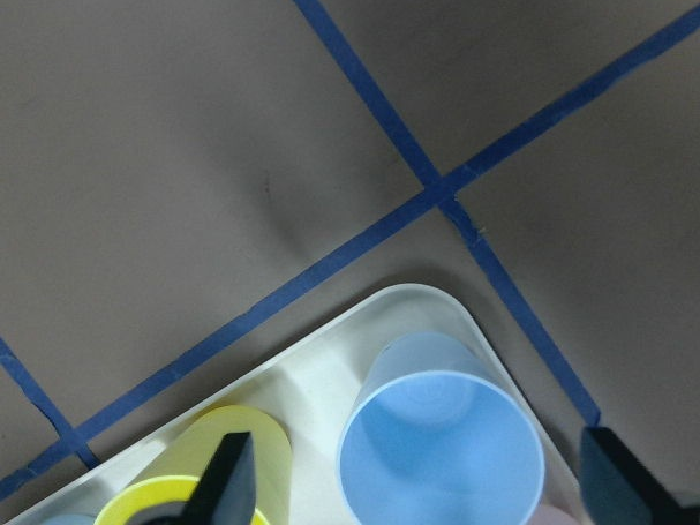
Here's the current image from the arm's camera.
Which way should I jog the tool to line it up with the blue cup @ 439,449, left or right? Right.
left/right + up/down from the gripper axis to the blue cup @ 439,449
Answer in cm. 2.0 centimetres to the right, 5.0 centimetres down.
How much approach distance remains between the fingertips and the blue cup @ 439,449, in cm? Approx. 9.4 centimetres.
